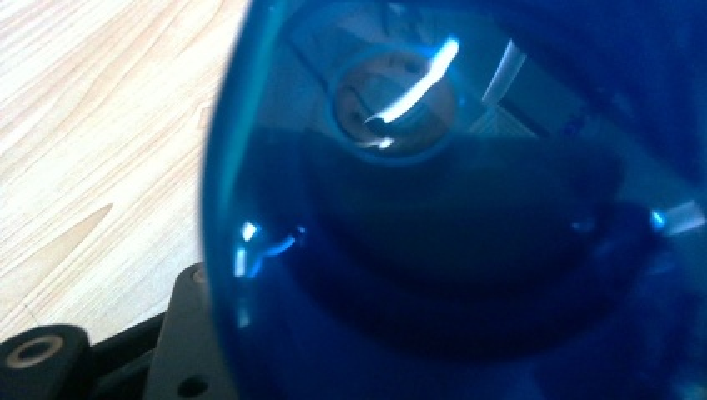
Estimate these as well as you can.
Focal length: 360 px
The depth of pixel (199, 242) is 189mm.
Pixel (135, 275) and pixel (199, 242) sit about 36mm from each other.
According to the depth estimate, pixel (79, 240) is 192mm from the camera.
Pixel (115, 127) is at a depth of 211mm.
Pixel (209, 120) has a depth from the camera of 209mm.
